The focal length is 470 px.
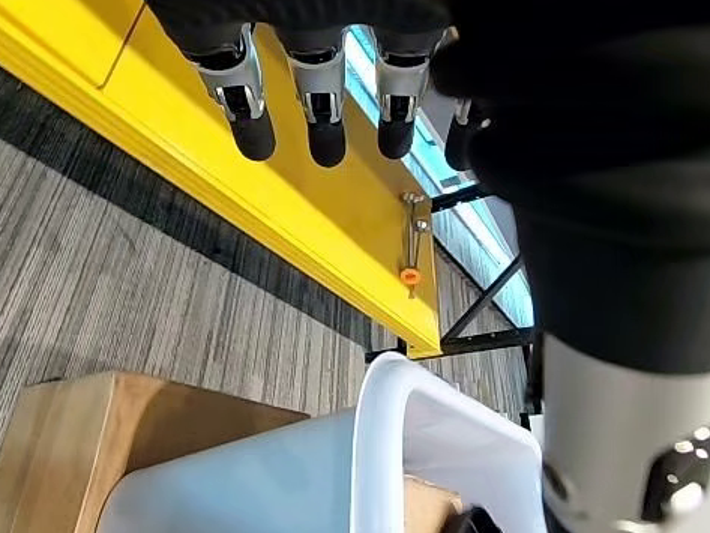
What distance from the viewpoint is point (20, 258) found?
0.55 metres

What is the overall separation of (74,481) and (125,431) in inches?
2.07

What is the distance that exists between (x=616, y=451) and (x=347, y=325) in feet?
3.20

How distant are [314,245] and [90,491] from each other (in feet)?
1.35

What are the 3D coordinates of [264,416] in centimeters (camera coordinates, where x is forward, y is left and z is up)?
(58.0, 11.0, -18.4)

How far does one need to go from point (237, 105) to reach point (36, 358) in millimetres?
527

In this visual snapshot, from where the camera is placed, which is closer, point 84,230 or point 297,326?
point 84,230

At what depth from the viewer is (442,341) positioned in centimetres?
102.2

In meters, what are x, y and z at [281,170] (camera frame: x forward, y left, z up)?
(0.684, 0.106, 0.140)

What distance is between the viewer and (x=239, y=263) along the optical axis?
820 mm

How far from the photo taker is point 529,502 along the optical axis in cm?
52.4

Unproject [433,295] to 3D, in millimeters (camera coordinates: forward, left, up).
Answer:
(1037, -172, -63)

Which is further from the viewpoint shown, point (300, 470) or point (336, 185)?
point (336, 185)

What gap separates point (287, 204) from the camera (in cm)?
67.5

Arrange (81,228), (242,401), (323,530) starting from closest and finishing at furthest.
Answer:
(323,530), (242,401), (81,228)

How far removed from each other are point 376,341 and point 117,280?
0.63 metres

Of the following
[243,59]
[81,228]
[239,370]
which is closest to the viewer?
[243,59]

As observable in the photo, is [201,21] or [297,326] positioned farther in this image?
[297,326]

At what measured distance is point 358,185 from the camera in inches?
34.25

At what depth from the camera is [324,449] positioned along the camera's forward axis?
283 mm

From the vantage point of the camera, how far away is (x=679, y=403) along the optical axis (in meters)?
0.06

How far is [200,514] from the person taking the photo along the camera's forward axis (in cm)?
32.7

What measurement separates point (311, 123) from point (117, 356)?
54.6 centimetres
